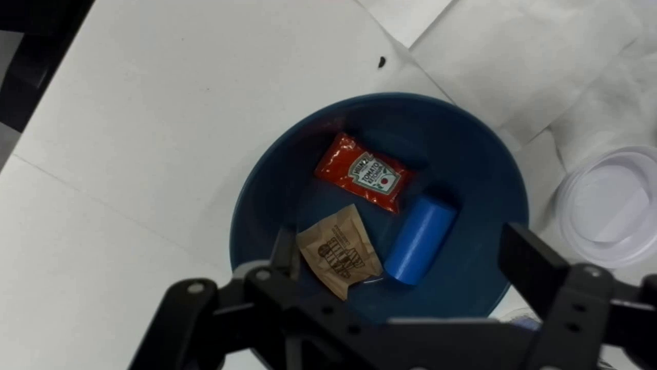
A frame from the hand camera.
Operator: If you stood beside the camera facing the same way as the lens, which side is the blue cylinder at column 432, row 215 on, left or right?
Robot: Right
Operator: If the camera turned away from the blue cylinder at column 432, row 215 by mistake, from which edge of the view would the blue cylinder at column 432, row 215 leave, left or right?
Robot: Right
